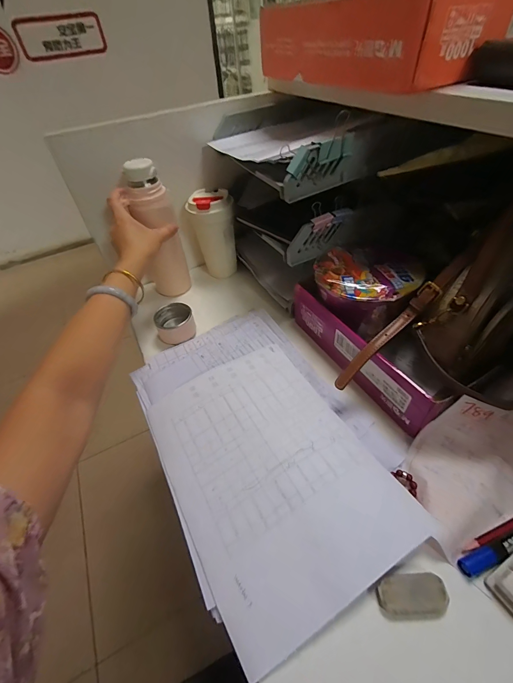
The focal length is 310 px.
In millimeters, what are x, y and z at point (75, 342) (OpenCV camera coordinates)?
(-197, 1, 340)

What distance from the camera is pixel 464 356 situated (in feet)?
1.210

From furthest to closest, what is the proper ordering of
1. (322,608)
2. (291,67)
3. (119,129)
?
(119,129) → (291,67) → (322,608)

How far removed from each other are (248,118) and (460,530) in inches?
26.03

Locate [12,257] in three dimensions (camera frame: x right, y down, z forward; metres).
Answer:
(-1.784, -0.614, 2.281)

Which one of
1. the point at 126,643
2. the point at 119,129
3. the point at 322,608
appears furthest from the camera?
the point at 126,643

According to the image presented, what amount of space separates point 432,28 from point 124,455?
127.6 centimetres

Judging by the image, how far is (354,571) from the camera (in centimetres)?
27.5

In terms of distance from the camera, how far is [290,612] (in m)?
0.268

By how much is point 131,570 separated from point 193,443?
0.824m

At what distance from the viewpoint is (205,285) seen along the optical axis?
63.2 centimetres

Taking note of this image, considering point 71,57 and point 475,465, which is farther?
point 71,57

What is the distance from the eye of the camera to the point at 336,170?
0.410 m

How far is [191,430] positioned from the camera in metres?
0.393

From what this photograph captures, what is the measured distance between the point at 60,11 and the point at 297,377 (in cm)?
229.4

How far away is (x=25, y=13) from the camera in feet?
4.933

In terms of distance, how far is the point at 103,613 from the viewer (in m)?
0.853

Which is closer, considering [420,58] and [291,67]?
[420,58]

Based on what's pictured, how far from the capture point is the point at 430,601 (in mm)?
267

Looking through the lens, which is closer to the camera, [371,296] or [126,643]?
[371,296]

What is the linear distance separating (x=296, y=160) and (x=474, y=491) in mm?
412

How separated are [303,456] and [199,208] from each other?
0.431 m

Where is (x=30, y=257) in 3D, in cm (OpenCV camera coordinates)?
(-171.3, -63.9, 236.3)
